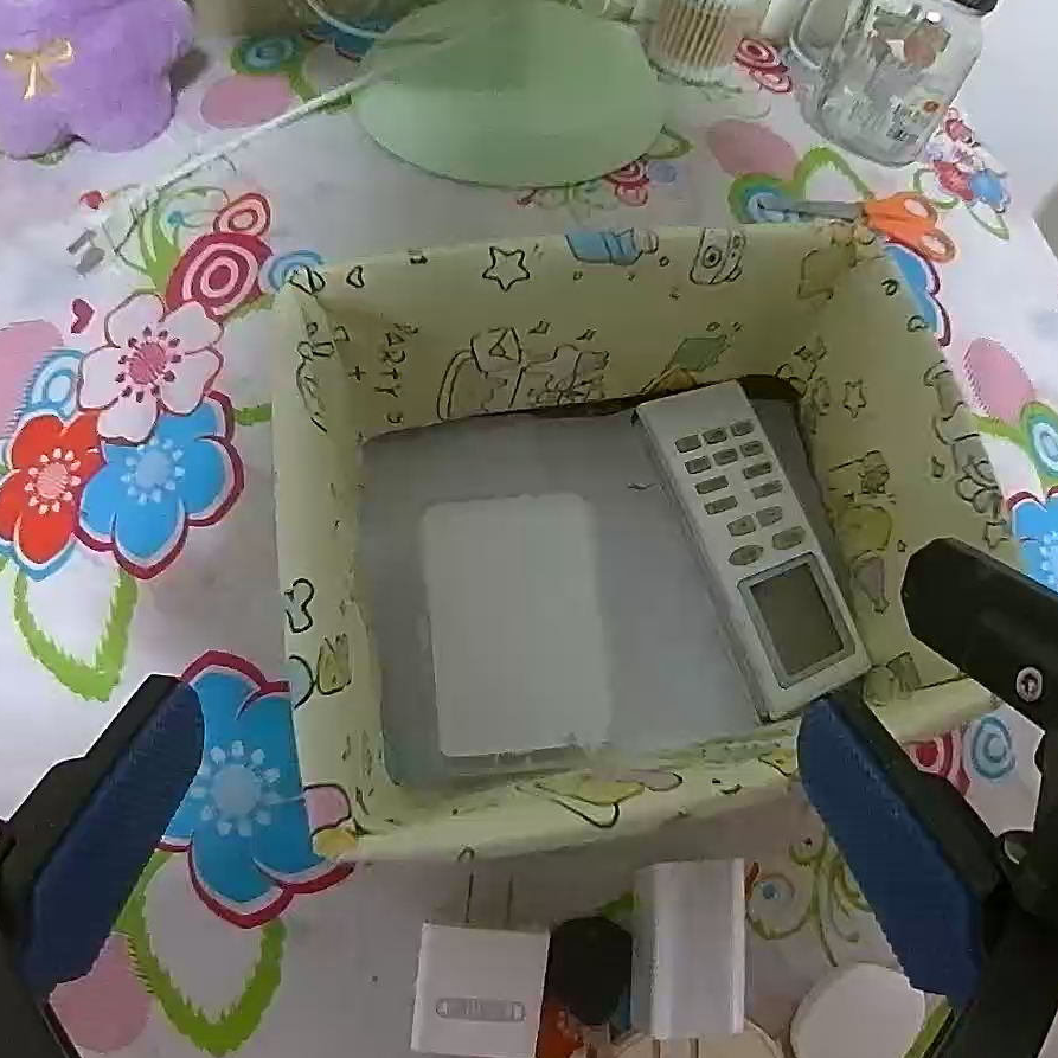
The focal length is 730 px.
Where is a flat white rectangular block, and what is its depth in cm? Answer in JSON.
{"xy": [519, 622], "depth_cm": 21.2}
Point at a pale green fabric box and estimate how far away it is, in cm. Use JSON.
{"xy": [324, 480], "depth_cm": 17.8}
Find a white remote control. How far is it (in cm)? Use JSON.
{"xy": [750, 533], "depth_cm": 24.0}
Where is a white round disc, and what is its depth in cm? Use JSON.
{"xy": [857, 1019], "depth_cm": 18.1}
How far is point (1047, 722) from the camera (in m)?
0.07
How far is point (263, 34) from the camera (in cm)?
39.0
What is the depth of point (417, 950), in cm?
20.4
